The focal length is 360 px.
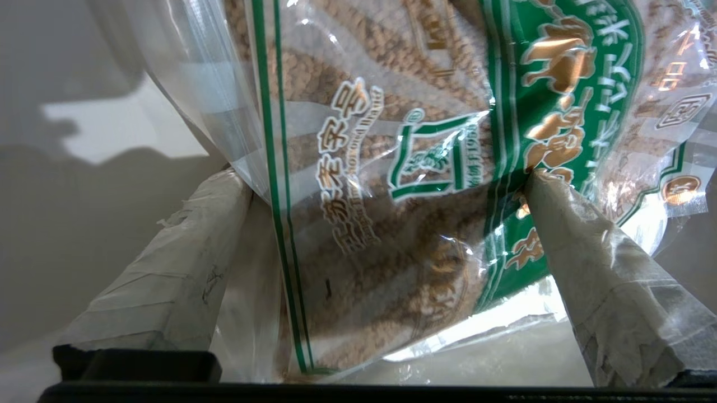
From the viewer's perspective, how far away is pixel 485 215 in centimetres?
15.0
